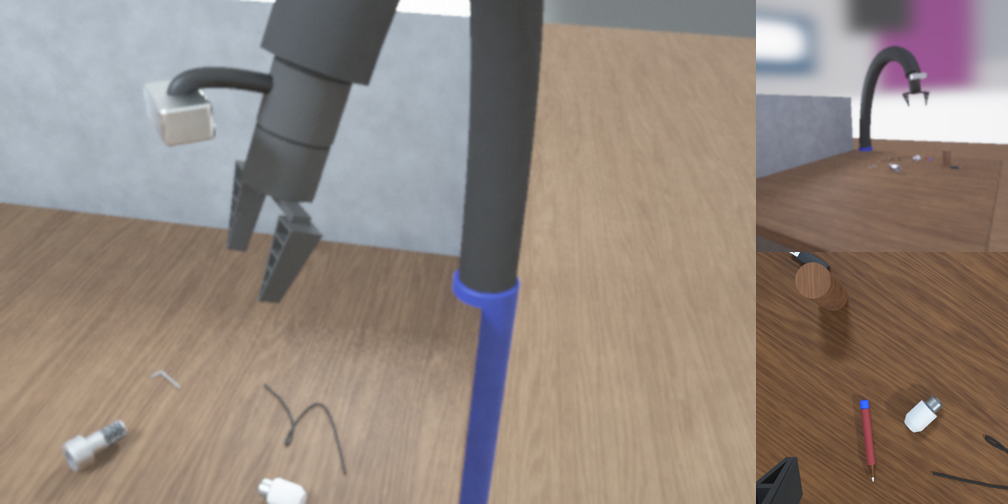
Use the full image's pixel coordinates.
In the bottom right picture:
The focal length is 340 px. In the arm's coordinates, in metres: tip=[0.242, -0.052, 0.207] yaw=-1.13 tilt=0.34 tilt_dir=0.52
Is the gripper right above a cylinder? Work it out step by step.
Cylinder: pixel (820, 286)
Going straight down, the gripper lands at: (915, 396)
Offset right in the image ≈ -0.084 m
Offset up in the image ≈ 0.108 m
Image right, in the arm's axes = (cos(yaw), sin(yaw)) = (cos(-1.13), sin(-1.13)) = (0.427, -0.904)
Image up, in the arm's axes = (-sin(yaw), cos(yaw)) = (0.904, 0.427)
Move = offset right × image right + offset up × image up = -0.084 × (0.427, -0.904) + 0.108 × (0.904, 0.427) = (0.062, 0.122) m
Goal = tip + move = (0.242, -0.052) + (0.062, 0.122) = (0.304, 0.070) m
Distance to move = √(0.062² + 0.122²) = 0.137 m
Lined up (within 0.02 m)? 0.137 ≥ 0.02, so no
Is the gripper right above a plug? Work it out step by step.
Plug: pixel (923, 414)
Going straight down, the gripper lands at: (915, 396)
Offset right in the image ≈ 0.008 m
Offset up in the image ≈ -0.016 m
Image right, in the arm's axes = (cos(yaw), sin(yaw)) = (cos(-1.13), sin(-1.13)) = (0.427, -0.904)
Image up, in the arm's axes = (-sin(yaw), cos(yaw)) = (0.904, 0.427)
Move = offset right × image right + offset up × image up = 0.008 × (0.427, -0.904) + (-0.016) × (0.904, 0.427) = (-0.011, -0.014) m
Goal = tip + move = (0.242, -0.052) + (-0.011, -0.014) = (0.231, -0.066) m
Distance to move = √((-0.011)² + (-0.014)²) = 0.018 m
Lined up (within 0.02 m)? 0.018 < 0.02, so yes
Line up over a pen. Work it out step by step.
Pen: pixel (868, 436)
Going straight down, the gripper lands at: (915, 396)
Offset right in the image ≈ -0.052 m
Offset up in the image ≈ -0.043 m
Image right, in the arm's axes = (cos(yaw), sin(yaw)) = (cos(-1.13), sin(-1.13)) = (0.427, -0.904)
Image up, in the arm's axes = (-sin(yaw), cos(yaw)) = (0.904, 0.427)
Move = offset right × image right + offset up × image up = -0.052 × (0.427, -0.904) + (-0.043) × (0.904, 0.427) = (-0.061, 0.029) m
Goal = tip + move = (0.242, -0.052) + (-0.061, 0.029) = (0.181, -0.023) m
Distance to move = √((-0.061)² + 0.029²) = 0.068 m
Lined up before the move (within 0.02 m)? 0.068 ≥ 0.02, so no
